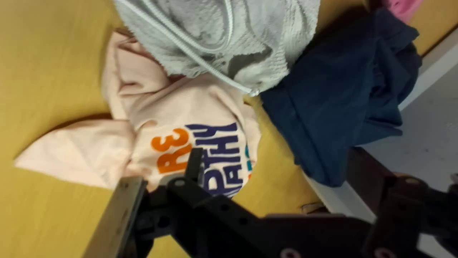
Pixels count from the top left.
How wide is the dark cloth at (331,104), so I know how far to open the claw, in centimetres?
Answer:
20.0 cm
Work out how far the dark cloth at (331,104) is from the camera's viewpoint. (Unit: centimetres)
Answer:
30.2 cm
